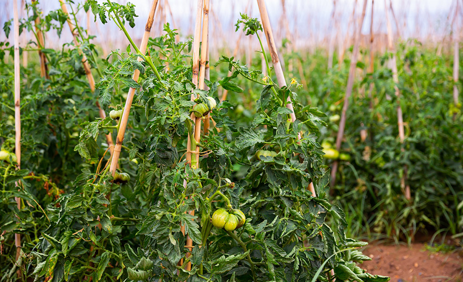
Side to side, the width of the serrated leaf near (248, 138) is about 0.05 m.
The breadth of the thick green stem near (268, 69) is about 0.01 m.
The bamboo stake near (207, 73) is at a depth of 1.51 m.
